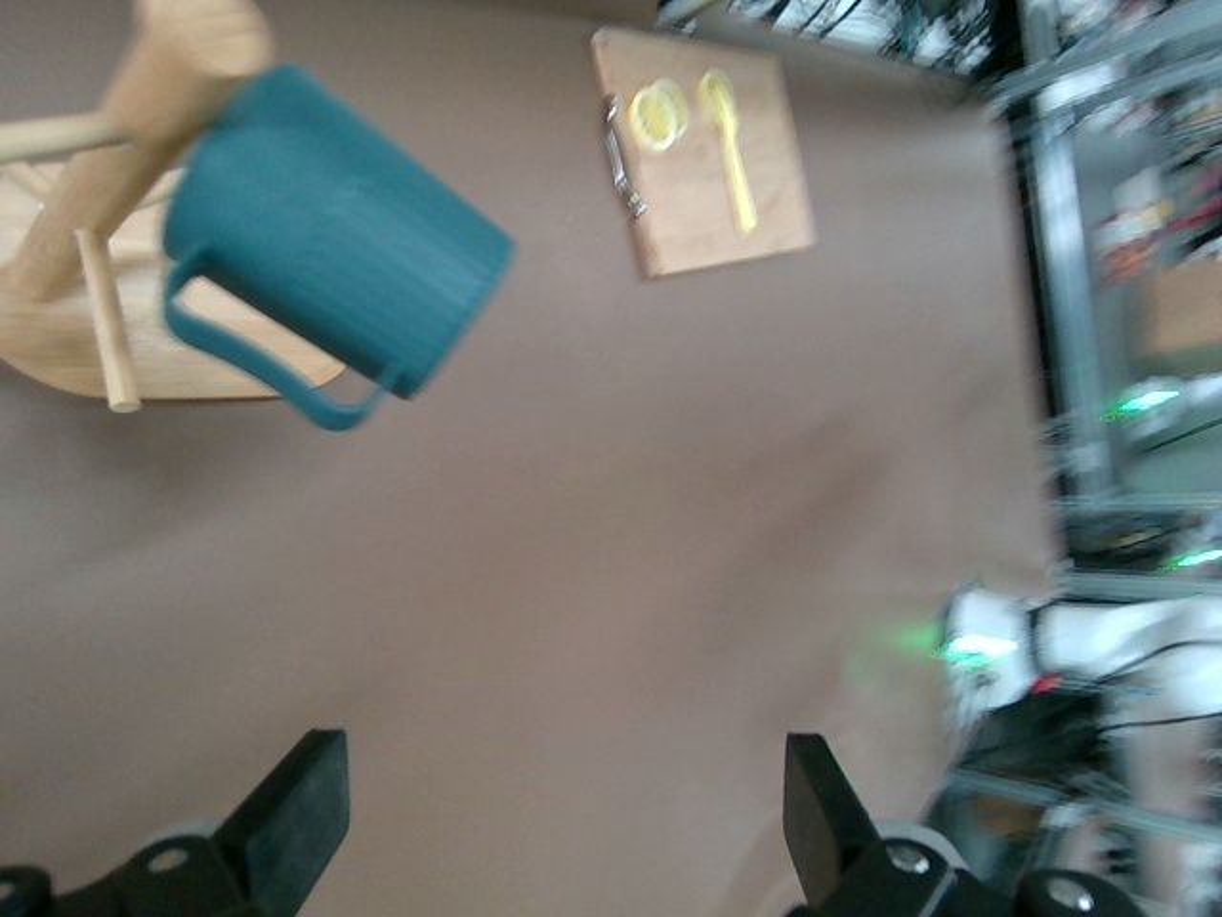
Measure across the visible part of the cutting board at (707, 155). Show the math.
Real span: about 24.2 cm
Opposite edges: (682, 39), (730, 263)
Span in pixels = sqrt((730 - 682)^2 + (263 - 39)^2) = 229 px
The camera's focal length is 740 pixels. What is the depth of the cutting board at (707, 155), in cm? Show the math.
Distance = focal length * real span / span in pixels = 740 * 24.2 / 229 = 78.2 cm
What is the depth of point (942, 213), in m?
1.346
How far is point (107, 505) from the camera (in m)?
0.417
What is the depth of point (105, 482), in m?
0.416
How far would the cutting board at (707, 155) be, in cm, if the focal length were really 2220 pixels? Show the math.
Distance = focal length * real span / span in pixels = 2220 * 24.2 / 229 = 234.6 cm
